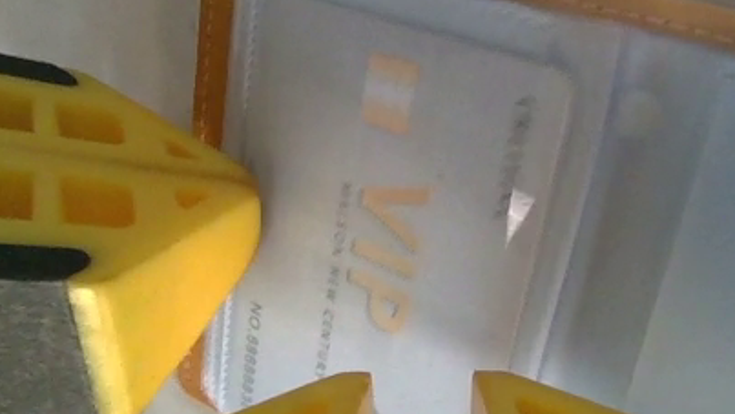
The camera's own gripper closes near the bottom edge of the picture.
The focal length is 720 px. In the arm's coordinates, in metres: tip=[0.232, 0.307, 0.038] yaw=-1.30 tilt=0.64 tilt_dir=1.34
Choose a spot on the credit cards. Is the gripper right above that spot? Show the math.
Credit cards: at (420, 219)
Spot straight below the gripper: (491, 351)
Error right in the image: about -0.012 m
Error up in the image: about 0.019 m
Image right, in the arm's axes = (cos(yaw), sin(yaw)) = (cos(-1.30), sin(-1.30)) = (0.267, -0.964)
Image up, in the arm's axes = (-sin(yaw), cos(yaw)) = (0.964, 0.267)
Move = error right * image right + error up * image up = -0.012 * (0.267, -0.964) + 0.019 * (0.964, 0.267) = (0.015, 0.017) m
Goal = tip + move = (0.232, 0.307) + (0.015, 0.017) = (0.247, 0.324) m
Distance to move = sqrt(0.015^2 + 0.017^2) = 0.023 m
Lined up (within 0.02 m)? 0.023 >= 0.02, so no
